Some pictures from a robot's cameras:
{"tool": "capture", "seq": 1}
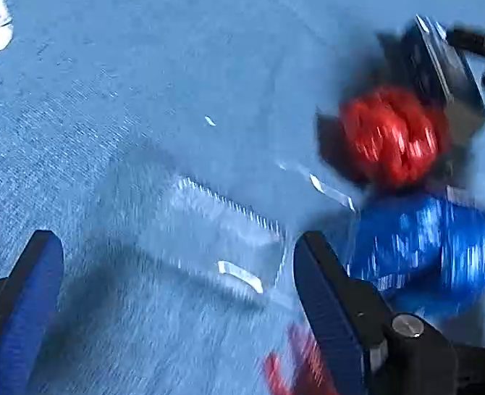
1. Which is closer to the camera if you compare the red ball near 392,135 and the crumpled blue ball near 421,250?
the crumpled blue ball
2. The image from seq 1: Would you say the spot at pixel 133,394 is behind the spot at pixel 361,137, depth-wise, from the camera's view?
no
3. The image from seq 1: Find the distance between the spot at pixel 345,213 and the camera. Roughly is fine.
0.23m
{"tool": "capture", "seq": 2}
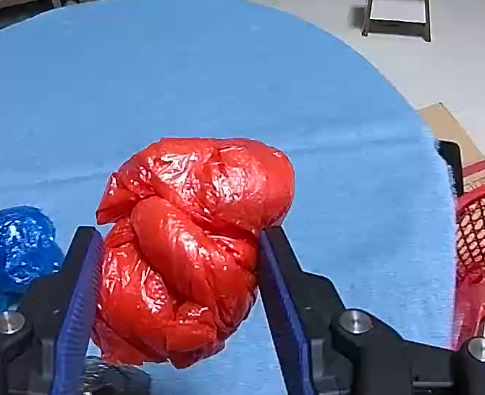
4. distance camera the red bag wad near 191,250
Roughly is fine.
0.12m
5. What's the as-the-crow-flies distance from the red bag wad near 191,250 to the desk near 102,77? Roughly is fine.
0.47m
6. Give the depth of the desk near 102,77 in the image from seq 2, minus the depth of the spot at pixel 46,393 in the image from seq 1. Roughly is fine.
0.39m
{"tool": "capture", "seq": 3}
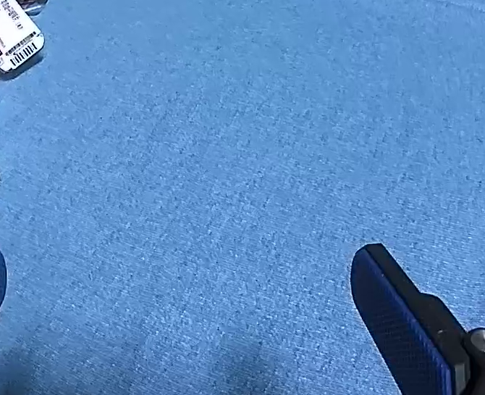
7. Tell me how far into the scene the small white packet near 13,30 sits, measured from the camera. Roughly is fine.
0.31m
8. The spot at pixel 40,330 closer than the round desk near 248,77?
yes
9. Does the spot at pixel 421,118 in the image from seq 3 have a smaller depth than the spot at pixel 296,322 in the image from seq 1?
no
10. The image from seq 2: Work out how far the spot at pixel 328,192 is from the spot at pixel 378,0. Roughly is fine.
1.39m
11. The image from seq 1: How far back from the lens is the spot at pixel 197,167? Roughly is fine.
0.19m
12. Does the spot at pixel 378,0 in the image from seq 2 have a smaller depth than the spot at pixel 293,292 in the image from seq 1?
no
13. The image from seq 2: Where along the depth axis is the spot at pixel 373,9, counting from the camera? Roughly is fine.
1.50m
